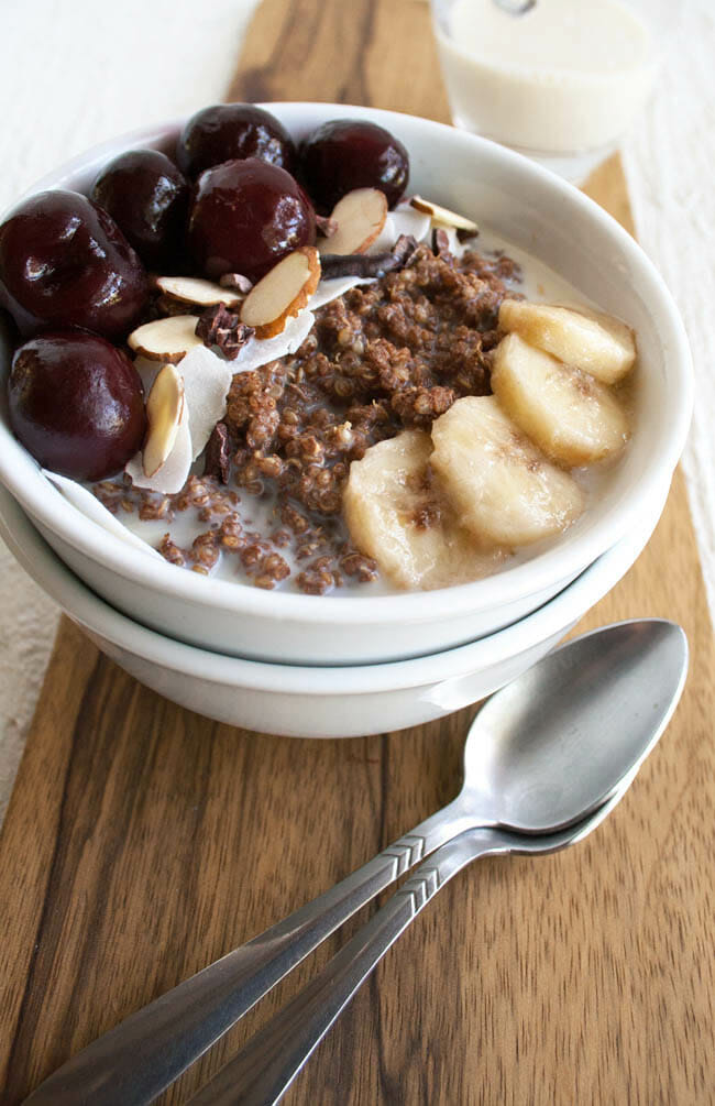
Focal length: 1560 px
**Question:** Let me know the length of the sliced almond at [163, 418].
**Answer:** About 0.8 inches, I think.

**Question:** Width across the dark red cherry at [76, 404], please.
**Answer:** 1.0 inches

